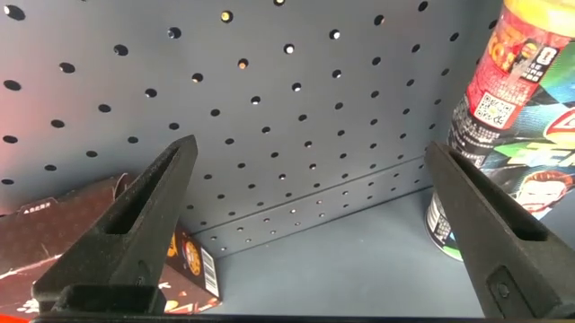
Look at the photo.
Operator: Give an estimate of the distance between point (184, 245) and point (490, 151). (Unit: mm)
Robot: 215 millimetres
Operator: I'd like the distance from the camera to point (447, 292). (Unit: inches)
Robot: 9.6 inches
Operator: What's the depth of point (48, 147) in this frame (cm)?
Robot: 15.6 centimetres
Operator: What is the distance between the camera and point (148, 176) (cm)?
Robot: 9.8 centimetres
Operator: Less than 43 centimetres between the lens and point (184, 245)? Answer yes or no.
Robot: yes
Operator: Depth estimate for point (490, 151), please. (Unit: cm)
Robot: 16.6 centimetres
